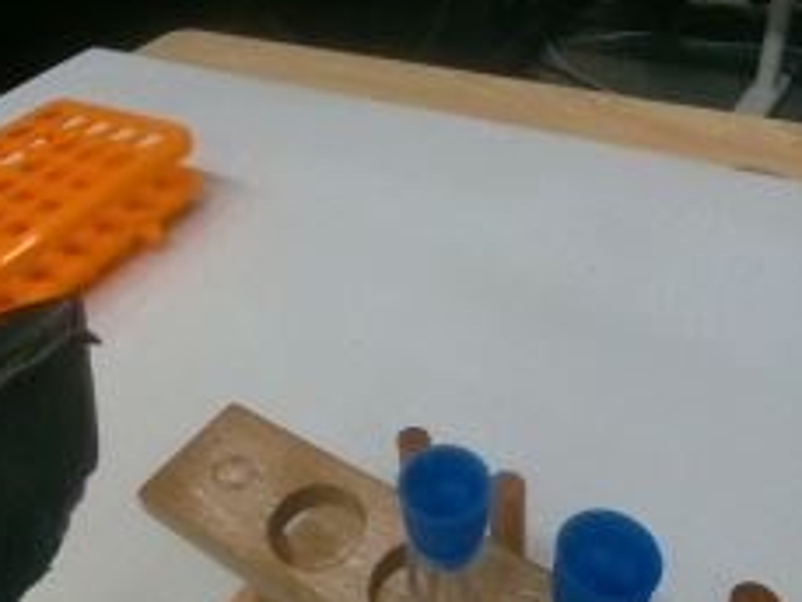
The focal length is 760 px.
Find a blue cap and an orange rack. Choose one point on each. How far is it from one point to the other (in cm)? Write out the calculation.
Blue cap: pixel (443, 474), depth ≈ 13.8 cm
Orange rack: pixel (15, 222), depth ≈ 37.0 cm
Difference in the image plane ≈ 20.1 cm
Depth difference = 37.0 - 13.8 = 23.2 cm
Distance = √(difference in the image plane² + depth difference²) = √(20.1² + 23.2²) = 30.7 cm
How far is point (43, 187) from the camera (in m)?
0.39
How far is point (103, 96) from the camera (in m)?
0.59
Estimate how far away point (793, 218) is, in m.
0.37
